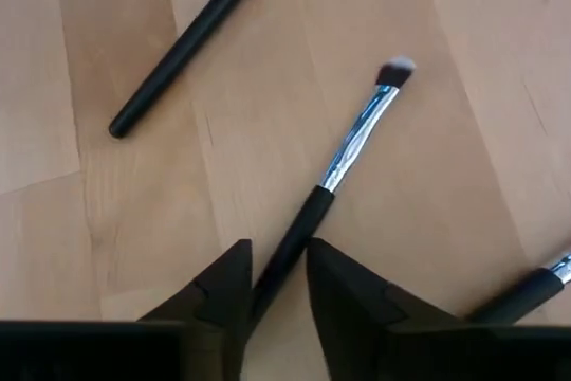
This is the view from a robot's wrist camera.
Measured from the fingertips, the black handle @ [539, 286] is 7.4 centimeters away.
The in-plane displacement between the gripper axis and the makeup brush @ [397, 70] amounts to 4.1 centimeters right and 5.5 centimeters up.
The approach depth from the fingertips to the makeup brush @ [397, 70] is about 3.0 centimeters.
